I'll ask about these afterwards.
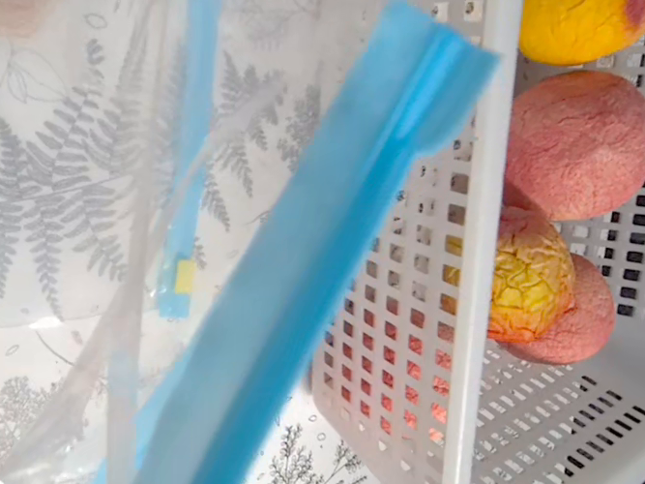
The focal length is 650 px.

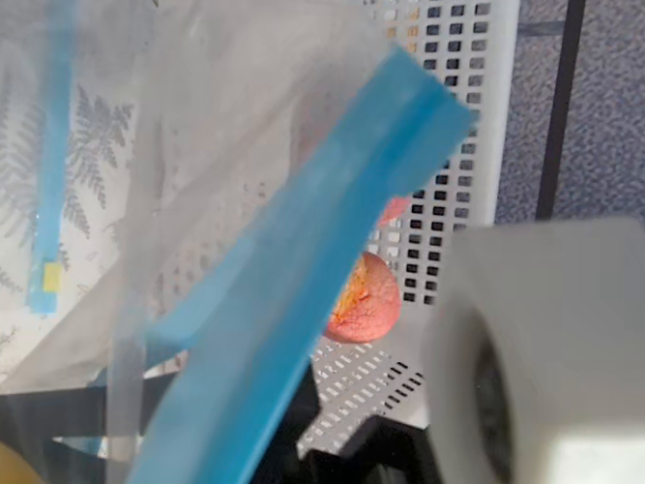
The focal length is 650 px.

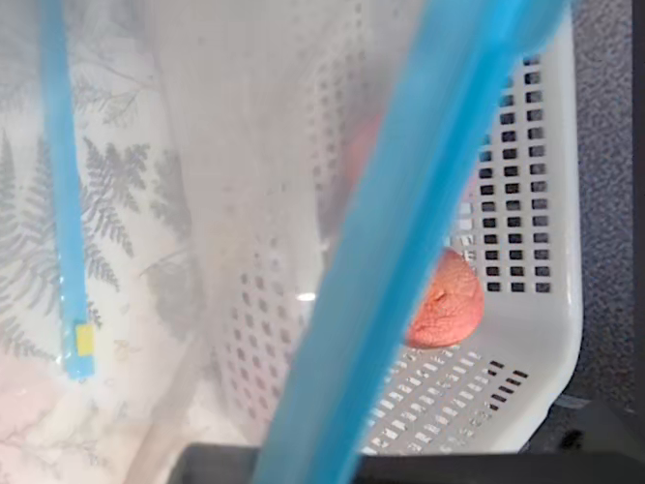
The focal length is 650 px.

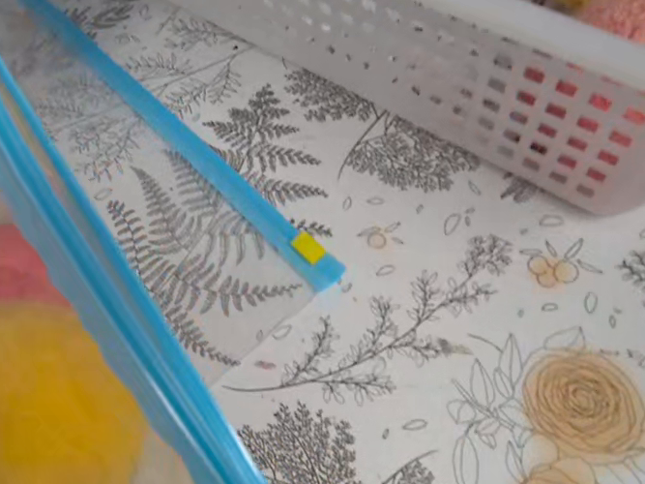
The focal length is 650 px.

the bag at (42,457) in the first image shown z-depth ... 240 mm
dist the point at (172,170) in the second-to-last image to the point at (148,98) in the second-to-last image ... 38 mm
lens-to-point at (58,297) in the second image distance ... 308 mm
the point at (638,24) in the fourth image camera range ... 280 mm
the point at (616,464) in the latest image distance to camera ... 272 mm
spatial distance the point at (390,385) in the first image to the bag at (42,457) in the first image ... 148 mm
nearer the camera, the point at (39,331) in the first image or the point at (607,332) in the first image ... The point at (39,331) in the first image
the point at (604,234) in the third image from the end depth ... 79 mm
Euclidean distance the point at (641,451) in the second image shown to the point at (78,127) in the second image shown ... 289 mm
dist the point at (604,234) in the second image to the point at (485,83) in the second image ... 419 mm
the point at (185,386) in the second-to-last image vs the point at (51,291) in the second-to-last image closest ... The point at (51,291) in the second-to-last image
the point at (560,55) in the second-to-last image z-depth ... 442 mm
